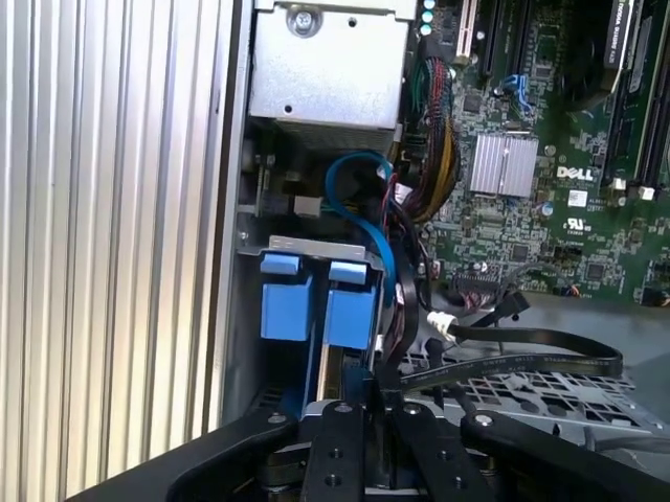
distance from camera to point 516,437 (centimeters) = 10
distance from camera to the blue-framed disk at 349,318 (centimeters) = 19
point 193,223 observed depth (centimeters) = 35
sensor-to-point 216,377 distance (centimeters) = 19
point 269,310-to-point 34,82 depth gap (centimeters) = 16
